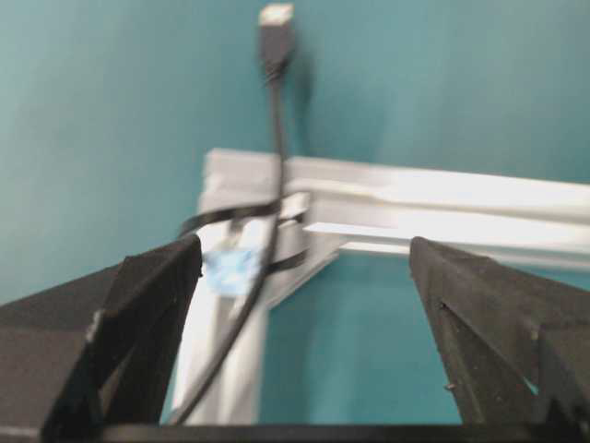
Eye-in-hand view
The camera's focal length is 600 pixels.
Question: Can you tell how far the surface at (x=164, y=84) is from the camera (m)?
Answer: 0.28 metres.

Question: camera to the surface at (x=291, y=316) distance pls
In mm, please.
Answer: 256 millimetres.

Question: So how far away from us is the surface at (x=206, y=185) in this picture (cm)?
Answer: 24 centimetres.

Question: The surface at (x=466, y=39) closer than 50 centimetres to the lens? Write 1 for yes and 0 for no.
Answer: 1

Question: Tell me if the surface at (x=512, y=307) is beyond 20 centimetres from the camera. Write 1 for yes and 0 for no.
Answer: 0

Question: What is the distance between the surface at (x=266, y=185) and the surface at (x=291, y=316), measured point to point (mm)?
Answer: 57 millimetres.

